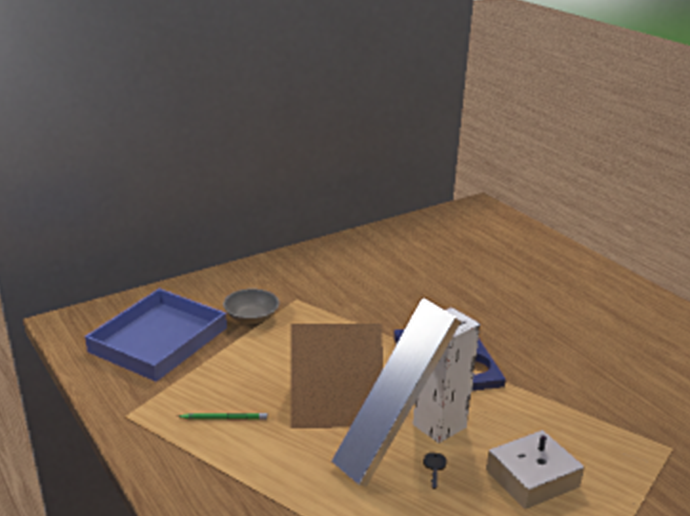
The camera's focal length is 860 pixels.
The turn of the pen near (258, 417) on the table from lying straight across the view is 3°.
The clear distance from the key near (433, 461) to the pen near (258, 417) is 198 mm.
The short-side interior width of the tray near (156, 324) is 122 mm.
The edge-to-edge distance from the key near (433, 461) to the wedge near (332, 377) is 68 mm.
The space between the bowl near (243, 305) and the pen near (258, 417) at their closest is 194 mm.
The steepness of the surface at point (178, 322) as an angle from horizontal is 1°.
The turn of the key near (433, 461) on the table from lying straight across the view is 83°.
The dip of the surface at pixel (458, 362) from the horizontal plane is 90°.
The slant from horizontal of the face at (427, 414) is 90°.
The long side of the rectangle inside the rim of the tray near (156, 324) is 150 mm.
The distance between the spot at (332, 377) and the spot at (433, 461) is 163 mm.
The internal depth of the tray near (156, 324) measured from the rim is 24 mm.
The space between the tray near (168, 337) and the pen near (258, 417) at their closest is 89 mm.
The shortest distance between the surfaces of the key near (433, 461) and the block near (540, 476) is 45 mm.
